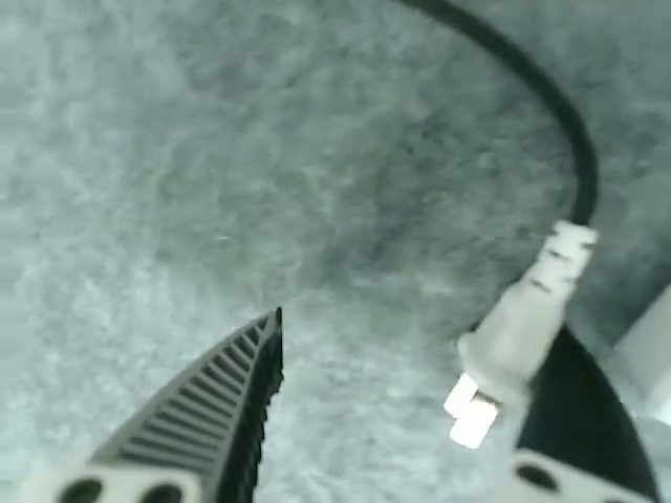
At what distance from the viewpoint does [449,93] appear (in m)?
0.100

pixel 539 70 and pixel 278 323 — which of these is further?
pixel 278 323

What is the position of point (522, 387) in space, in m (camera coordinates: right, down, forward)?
(0.038, 0.027, 0.096)

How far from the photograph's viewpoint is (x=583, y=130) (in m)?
0.096

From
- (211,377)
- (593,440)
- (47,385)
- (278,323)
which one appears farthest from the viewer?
(47,385)

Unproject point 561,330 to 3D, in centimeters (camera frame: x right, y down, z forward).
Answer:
(5.3, 1.8, 11.0)

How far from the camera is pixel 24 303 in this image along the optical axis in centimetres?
14.4

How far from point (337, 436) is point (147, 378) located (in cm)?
6.0

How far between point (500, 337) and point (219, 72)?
0.086 m

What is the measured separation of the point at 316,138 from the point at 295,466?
3.81 inches

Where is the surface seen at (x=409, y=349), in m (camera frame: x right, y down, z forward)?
(0.020, 0.025, 0.121)

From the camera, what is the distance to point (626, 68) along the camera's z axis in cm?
9.1

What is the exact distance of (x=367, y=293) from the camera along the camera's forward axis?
0.119 meters

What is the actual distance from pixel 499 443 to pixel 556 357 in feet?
0.124

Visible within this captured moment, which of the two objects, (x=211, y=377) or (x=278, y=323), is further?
(x=278, y=323)

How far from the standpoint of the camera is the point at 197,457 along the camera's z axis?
77 millimetres

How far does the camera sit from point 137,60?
0.112 meters

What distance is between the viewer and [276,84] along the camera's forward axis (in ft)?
0.350

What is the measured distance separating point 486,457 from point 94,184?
0.127 metres

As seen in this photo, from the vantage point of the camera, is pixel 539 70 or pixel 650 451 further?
pixel 650 451

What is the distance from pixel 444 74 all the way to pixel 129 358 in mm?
117

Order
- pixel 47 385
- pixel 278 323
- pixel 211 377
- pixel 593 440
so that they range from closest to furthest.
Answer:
1. pixel 593 440
2. pixel 211 377
3. pixel 278 323
4. pixel 47 385

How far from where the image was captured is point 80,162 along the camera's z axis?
124mm
